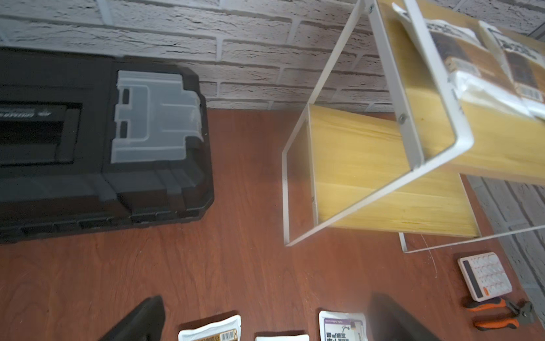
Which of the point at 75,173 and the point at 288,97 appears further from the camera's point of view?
the point at 288,97

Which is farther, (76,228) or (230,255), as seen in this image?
(230,255)

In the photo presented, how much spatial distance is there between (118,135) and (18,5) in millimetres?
257

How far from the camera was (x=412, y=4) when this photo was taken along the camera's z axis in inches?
7.11

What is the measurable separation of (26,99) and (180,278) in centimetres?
30.6

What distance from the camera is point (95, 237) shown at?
14.28 inches

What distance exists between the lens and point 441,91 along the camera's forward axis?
14.3cm

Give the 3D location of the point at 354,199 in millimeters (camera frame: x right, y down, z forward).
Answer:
(120, 41, 328)

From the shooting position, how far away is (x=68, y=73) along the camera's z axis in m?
0.28

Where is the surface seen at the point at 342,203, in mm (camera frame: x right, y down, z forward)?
(101, 45, 321)

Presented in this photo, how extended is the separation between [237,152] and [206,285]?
0.837 ft

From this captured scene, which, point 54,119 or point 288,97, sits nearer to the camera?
point 54,119

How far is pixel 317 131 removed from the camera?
0.36 metres

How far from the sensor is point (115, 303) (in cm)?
33.5

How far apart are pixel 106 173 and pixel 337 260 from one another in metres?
0.42

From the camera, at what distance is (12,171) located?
22.2 cm

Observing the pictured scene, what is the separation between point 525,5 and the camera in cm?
47.0

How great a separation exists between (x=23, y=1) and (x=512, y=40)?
1.972ft

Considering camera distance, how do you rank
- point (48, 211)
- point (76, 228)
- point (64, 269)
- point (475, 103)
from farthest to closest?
point (64, 269) → point (76, 228) → point (48, 211) → point (475, 103)

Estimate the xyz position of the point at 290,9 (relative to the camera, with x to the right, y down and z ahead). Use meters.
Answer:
(0.030, -0.257, 0.387)

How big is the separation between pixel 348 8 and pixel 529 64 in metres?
0.28

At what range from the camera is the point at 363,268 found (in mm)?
463

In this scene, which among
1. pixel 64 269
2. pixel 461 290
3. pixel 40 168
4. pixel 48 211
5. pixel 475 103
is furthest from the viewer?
pixel 461 290
